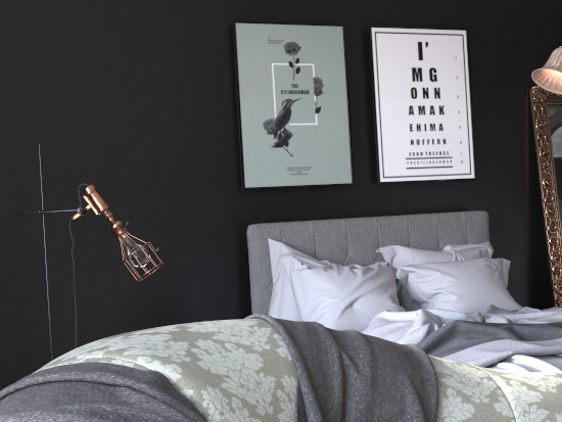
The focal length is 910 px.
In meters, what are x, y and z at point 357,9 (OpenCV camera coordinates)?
(0.52, -1.37, 6.16)

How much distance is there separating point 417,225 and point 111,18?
7.83ft

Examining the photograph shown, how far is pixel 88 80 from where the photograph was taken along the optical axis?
548 cm

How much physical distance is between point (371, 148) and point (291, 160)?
0.62 meters

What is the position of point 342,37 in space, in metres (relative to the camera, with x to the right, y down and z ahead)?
(0.41, -1.16, 6.06)

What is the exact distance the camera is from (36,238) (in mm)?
5332

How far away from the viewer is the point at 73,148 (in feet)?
17.8

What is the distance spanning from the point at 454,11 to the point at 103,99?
260cm

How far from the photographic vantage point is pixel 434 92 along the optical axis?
6305mm

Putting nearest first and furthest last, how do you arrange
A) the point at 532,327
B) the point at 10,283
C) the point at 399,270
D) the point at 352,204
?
the point at 532,327 → the point at 10,283 → the point at 399,270 → the point at 352,204

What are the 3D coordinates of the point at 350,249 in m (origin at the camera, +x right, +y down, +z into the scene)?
(0.46, 0.25, 5.89)

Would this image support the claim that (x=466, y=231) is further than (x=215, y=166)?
Yes

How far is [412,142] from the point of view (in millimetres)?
6229

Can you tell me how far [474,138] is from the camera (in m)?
6.41

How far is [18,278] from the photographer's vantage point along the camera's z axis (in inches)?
208

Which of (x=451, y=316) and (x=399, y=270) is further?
(x=399, y=270)

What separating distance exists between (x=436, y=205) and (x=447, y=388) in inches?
186

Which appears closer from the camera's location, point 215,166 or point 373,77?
point 215,166

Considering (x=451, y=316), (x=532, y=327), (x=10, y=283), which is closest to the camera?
(x=532, y=327)

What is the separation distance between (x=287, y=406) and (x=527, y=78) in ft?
18.7

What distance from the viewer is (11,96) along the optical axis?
5308 millimetres

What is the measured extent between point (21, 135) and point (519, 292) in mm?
3639

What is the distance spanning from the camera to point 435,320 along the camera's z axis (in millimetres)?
4506
